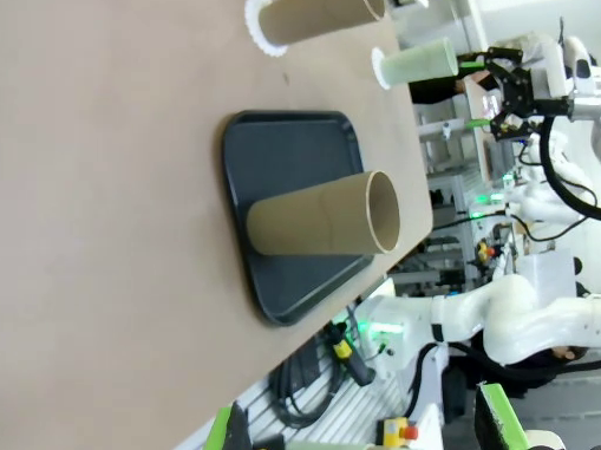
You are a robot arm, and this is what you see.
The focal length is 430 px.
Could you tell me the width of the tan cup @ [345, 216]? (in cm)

approximately 7.1 centimeters

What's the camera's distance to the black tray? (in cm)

approximately 54.4 centimeters

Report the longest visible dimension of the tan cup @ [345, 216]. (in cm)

approximately 17.0 centimeters

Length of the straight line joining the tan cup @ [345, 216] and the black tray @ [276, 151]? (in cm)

approximately 18.8 centimeters

